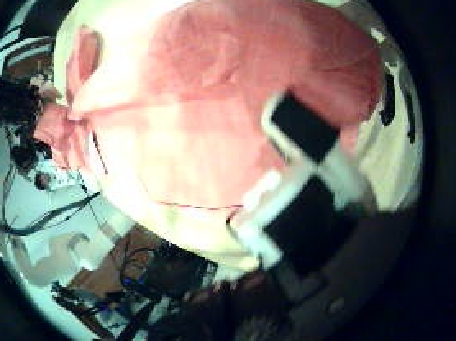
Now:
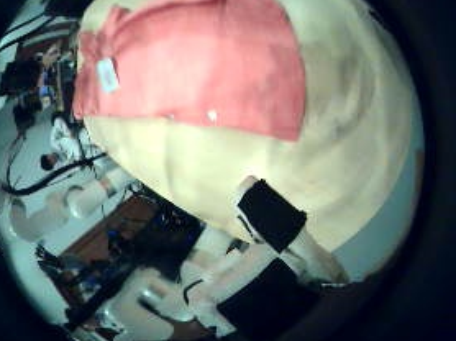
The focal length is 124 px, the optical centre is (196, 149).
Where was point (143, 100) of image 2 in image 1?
[140, 175]
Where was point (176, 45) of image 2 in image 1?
[181, 117]
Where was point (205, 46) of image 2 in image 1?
[235, 130]
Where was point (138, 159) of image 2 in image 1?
[142, 215]
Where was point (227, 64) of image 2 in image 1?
[266, 163]
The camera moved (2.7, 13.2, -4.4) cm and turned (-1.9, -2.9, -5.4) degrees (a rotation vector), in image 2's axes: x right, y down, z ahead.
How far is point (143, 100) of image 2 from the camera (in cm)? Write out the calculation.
In image 1: (140, 175)
Lens distortion: too large to triangulate
Depth ≈ 24.3 cm
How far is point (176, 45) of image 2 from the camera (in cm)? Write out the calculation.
In image 1: (181, 117)
Lens distortion: too large to triangulate
Depth ≈ 16.2 cm
